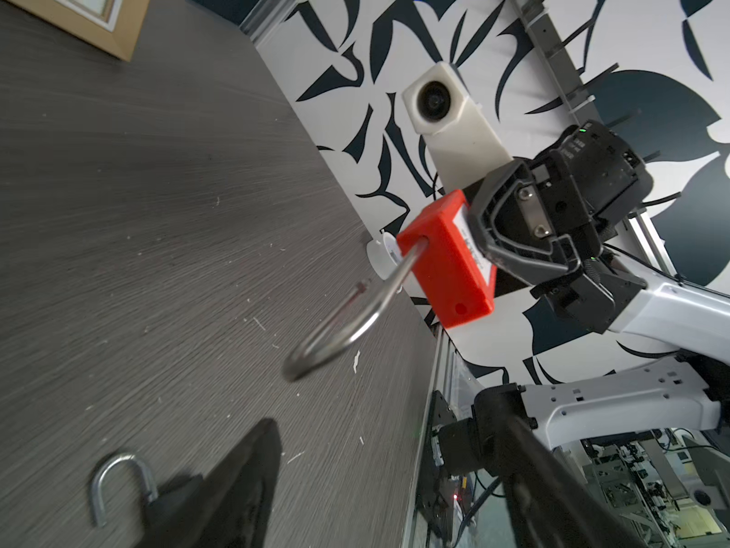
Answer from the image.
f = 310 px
Tell me whether the point at (369, 456) is closer to the camera than the point at (506, 116). Return JSON.
Answer: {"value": true}
Which is the more faraway one, the point at (27, 381) or the point at (287, 302)? Return JSON.
Answer: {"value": "point at (287, 302)"}
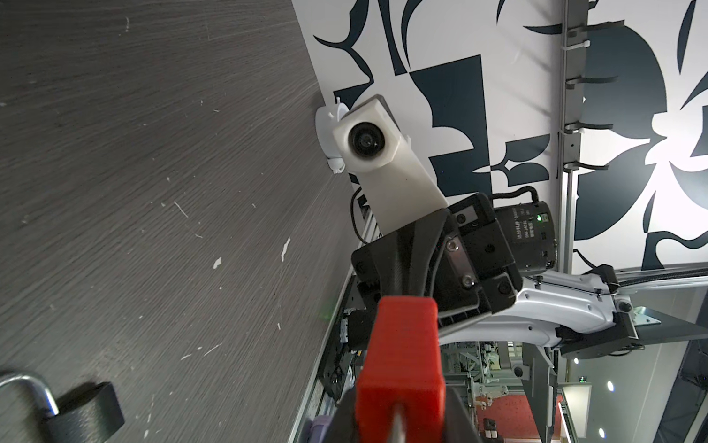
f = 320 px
Tell me whether the point at (687, 249) is closer to the camera than the point at (269, 0). Return JSON.
Answer: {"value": false}
Which is the more faraway one, the point at (565, 158) or the point at (172, 139)? Return JSON.
Answer: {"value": "point at (565, 158)"}
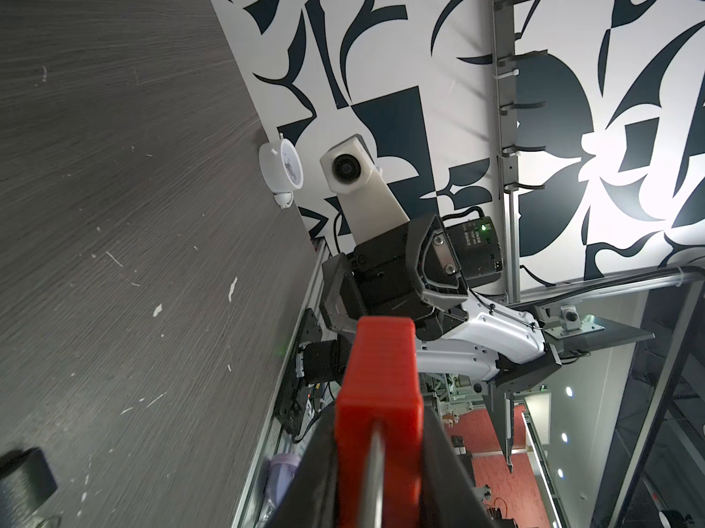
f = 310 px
Tell me whether the point at (7, 14) is closer to the camera than the point at (216, 454). Return JSON.
Answer: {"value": true}
Which is the more faraway one, the point at (249, 340) or the point at (319, 359)? Return JSON.
Answer: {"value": "point at (319, 359)"}
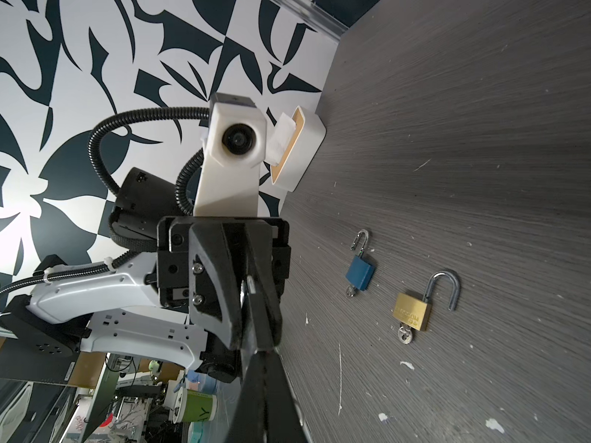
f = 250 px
Tell me whether the point at (382, 57) is closer to the camera than the point at (491, 42). Return JSON.
Answer: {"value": false}
Which is the more faraway one, the point at (332, 238) or the point at (519, 141)? Return JSON.
Answer: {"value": "point at (332, 238)"}
